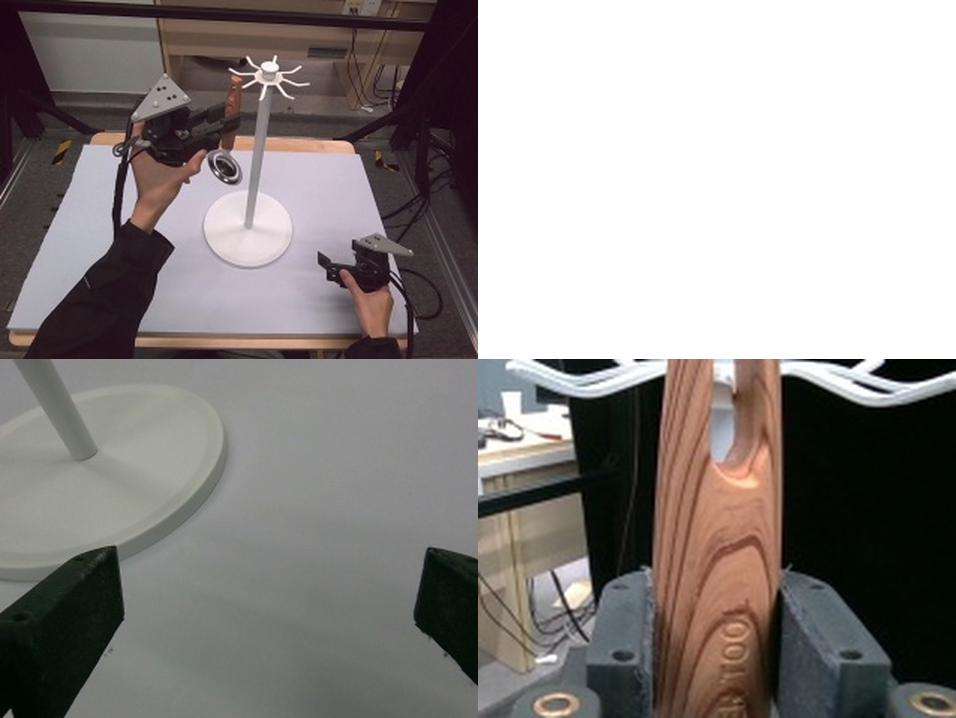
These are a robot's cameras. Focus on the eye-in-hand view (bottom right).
<question>Report the depth value at the spot at (x=749, y=640). Report lengths in m. Number only.</question>
<answer>0.096</answer>
<question>What's nearer the camera in this picture, the spot at (x=731, y=567) or the spot at (x=909, y=610)?</question>
<answer>spot at (x=731, y=567)</answer>
<question>the camera and the handle at (x=717, y=600) more than 0.05 metres apart? Return a boolean.</question>
<answer>True</answer>
<question>The spot at (x=565, y=428) and the spot at (x=704, y=598): which is further from the camera?</question>
<answer>spot at (x=565, y=428)</answer>
